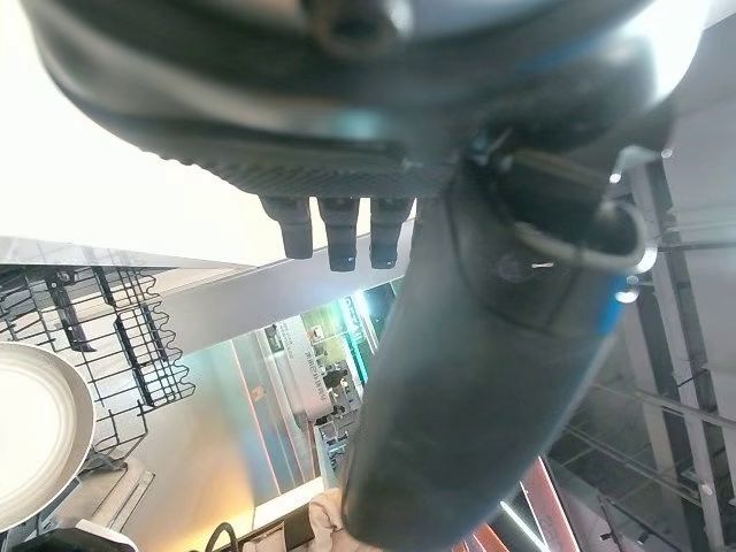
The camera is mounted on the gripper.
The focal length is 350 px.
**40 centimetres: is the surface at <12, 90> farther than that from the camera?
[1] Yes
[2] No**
2

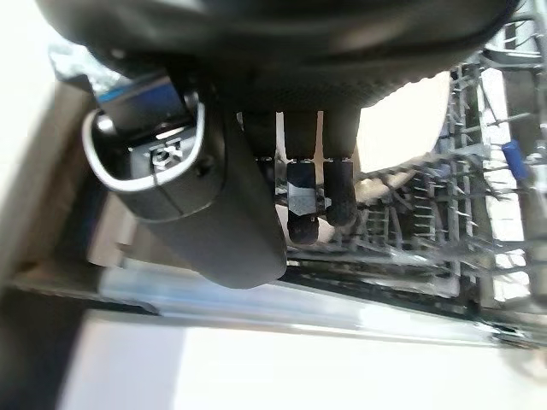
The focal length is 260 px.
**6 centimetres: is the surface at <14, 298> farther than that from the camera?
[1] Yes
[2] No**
1

